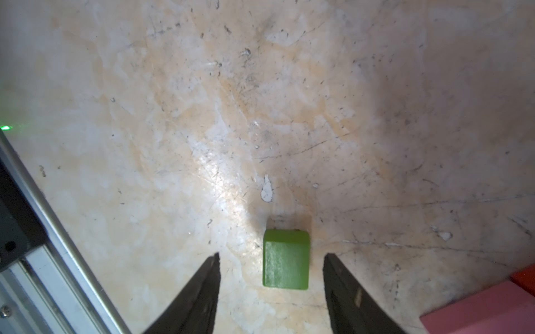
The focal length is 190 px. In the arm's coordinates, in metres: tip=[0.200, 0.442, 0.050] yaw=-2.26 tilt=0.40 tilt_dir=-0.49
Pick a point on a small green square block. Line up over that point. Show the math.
Small green square block: at (287, 245)
Going straight down, the gripper lands at: (272, 247)
Gap right in the image ≈ 0.009 m
Gap up in the image ≈ 0.001 m
Image right, in the arm's axes = (cos(yaw), sin(yaw)) = (cos(-2.26), sin(-2.26)) = (-0.636, -0.772)
Image up, in the arm's axes = (-sin(yaw), cos(yaw)) = (0.772, -0.636)
Move = gap right × image right + gap up × image up = 0.009 × (-0.636, -0.772) + 0.001 × (0.772, -0.636) = (-0.005, -0.008) m
Target = tip + move = (0.200, 0.442) + (-0.005, -0.008) = (0.195, 0.434) m
Length of the move = √((-0.005)² + (-0.008)²) = 0.009 m
Already lined up (within 0.02 m)? 0.009 < 0.02, so yes
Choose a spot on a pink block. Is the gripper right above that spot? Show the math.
Pink block: at (469, 314)
Going straight down, the gripper lands at: (272, 247)
Gap right in the image ≈ 0.124 m
Gap up in the image ≈ -0.039 m
Image right, in the arm's axes = (cos(yaw), sin(yaw)) = (cos(-2.26), sin(-2.26)) = (-0.636, -0.772)
Image up, in the arm's axes = (-sin(yaw), cos(yaw)) = (0.772, -0.636)
Move = gap right × image right + gap up × image up = 0.124 × (-0.636, -0.772) + (-0.039) × (0.772, -0.636) = (-0.109, -0.071) m
Target = tip + move = (0.200, 0.442) + (-0.109, -0.071) = (0.091, 0.371) m
Length of the move = √((-0.109)² + (-0.071)²) = 0.130 m
Lined up (within 0.02 m)? 0.130 ≥ 0.02, so no
